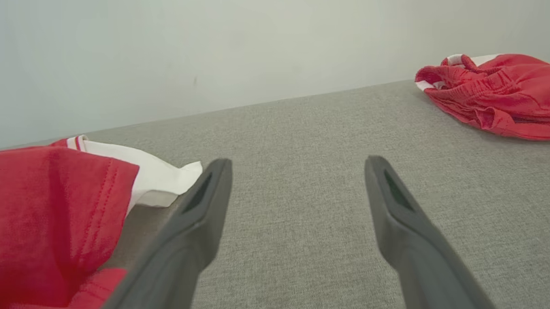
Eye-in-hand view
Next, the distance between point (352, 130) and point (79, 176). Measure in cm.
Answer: 23.5 cm.
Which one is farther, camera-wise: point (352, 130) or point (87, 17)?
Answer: Point (87, 17).
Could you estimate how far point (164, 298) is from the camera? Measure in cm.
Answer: 6.7 cm.
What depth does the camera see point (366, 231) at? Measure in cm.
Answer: 21.8 cm.
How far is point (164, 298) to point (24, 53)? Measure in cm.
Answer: 67.7 cm.
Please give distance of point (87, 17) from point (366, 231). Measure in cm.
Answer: 56.4 cm.
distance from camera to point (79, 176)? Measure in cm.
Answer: 20.1 cm.
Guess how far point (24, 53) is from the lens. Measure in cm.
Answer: 58.3 cm.
